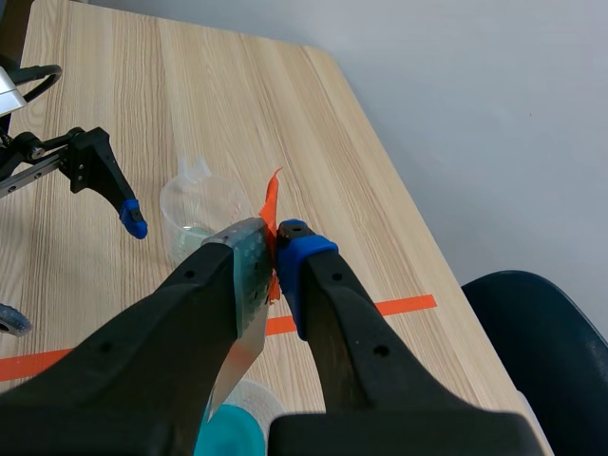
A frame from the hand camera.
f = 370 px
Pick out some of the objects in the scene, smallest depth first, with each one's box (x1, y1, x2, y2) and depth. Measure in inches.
1. orange tape strip: [0, 294, 436, 382], 12.9 in
2. clear plastic cup: [194, 379, 286, 456], 13.5 in
3. clear plastic cup: [161, 158, 253, 265], 19.2 in
4. black chair: [463, 271, 608, 456], 20.3 in

